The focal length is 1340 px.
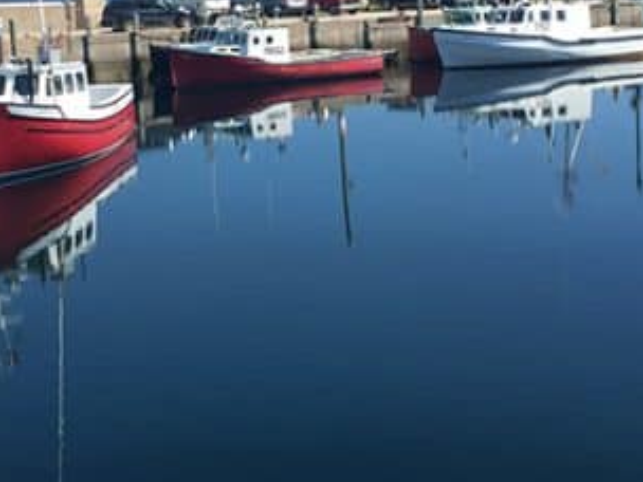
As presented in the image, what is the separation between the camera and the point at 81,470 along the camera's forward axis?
1301 centimetres

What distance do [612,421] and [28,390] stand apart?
6765mm

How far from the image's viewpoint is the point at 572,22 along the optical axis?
5490cm

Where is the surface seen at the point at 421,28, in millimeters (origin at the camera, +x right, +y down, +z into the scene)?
(4327, -9184, 57976)

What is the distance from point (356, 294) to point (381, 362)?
3812 millimetres

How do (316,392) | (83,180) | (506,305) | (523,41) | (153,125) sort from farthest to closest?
(523,41)
(153,125)
(83,180)
(506,305)
(316,392)

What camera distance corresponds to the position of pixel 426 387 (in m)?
15.0

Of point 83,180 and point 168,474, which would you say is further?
point 83,180

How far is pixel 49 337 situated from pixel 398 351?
16.3 ft

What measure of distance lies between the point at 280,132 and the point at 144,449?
2702 cm

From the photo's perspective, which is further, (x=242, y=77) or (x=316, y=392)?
(x=242, y=77)

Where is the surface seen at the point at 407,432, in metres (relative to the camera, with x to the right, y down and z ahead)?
(0.87, 1.95, 13.63)

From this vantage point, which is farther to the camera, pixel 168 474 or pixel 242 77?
pixel 242 77

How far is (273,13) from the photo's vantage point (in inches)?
2567

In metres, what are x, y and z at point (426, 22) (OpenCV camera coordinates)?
(4.89, -10.25, 62.81)

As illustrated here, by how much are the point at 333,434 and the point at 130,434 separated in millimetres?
2166

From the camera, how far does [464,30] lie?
5244cm

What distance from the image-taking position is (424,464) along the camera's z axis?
12.7 m

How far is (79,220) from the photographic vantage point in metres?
26.7

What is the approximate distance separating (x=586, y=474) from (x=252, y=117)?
32303 millimetres

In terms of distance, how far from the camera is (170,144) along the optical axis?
125 feet

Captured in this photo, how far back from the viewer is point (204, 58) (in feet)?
157

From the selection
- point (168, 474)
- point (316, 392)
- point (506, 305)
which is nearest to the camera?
point (168, 474)
